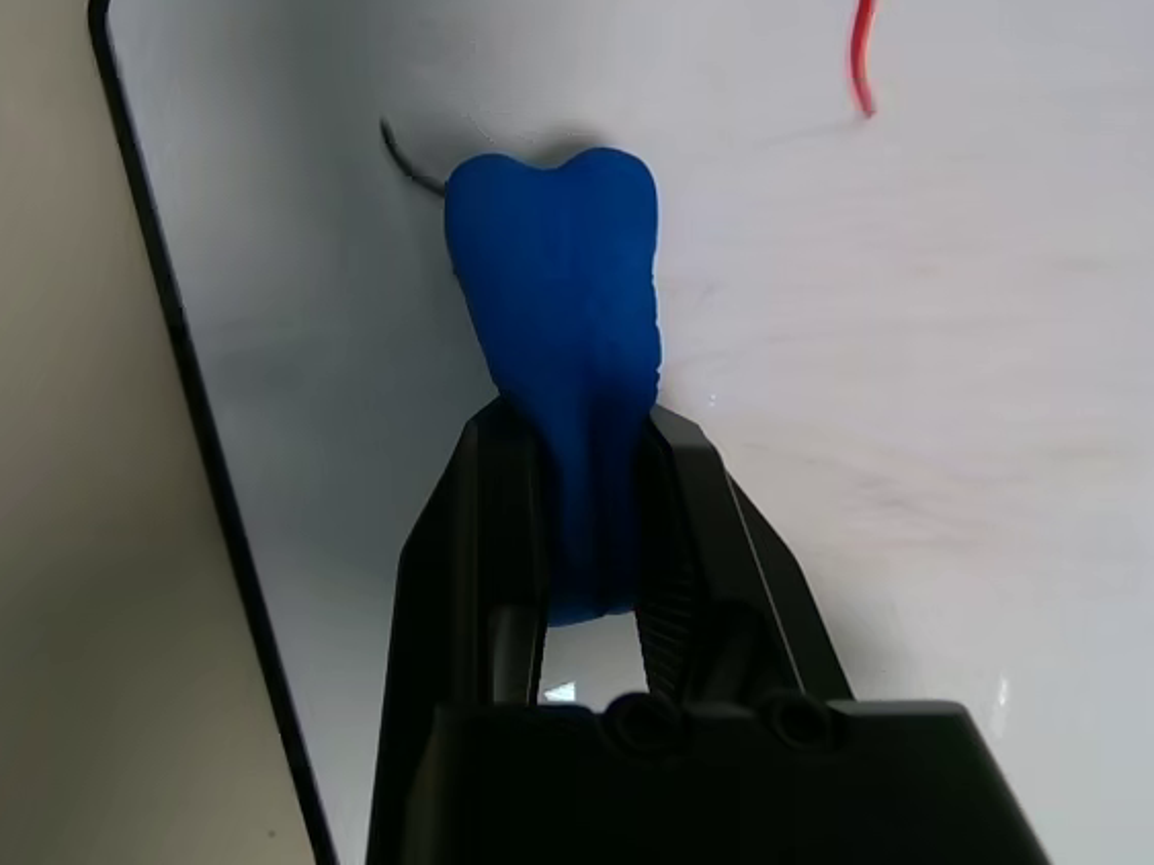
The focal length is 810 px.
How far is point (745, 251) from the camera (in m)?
0.153
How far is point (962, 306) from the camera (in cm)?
14.7
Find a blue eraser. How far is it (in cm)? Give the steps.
Location: (550, 244)
Opposite edges: (548, 171), (574, 622)
Size in the image = √((574 - 548)² + (622 - 171)²) = 452 px
Real size ≈ 6.6 cm
Distance = focal length × real size / size in the image = 810 × 6.6 / 452 = 11.8 cm
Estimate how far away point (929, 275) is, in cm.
14.8
